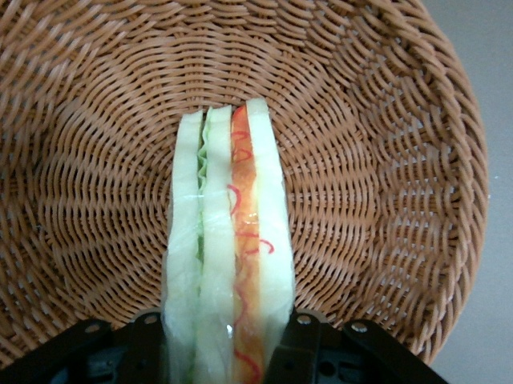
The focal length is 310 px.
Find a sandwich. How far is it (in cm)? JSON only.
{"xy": [228, 265], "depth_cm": 11.3}
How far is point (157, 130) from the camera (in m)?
0.188
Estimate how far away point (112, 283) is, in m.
0.200
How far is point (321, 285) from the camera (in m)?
0.202
